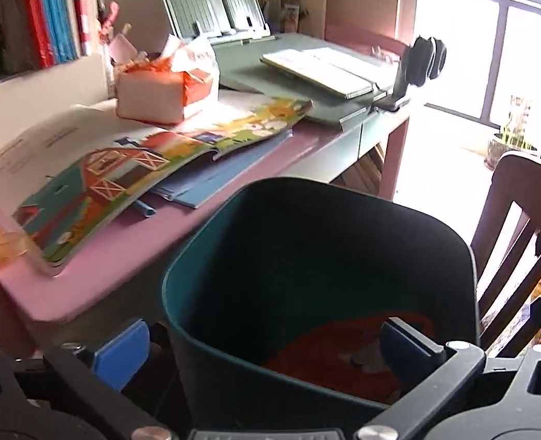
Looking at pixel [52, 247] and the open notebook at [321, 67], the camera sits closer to pixel [52, 247].
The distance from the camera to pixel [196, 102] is 44.1 centimeters.
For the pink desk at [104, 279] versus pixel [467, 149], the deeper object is pixel [467, 149].
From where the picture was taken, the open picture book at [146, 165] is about 32.8 centimeters away.
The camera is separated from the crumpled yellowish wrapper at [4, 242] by 25.4 centimeters.
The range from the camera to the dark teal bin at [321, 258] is 41.2 centimeters.
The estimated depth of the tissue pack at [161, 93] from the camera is 40.7 centimeters.
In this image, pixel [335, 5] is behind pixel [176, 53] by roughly 65.9 centimeters.
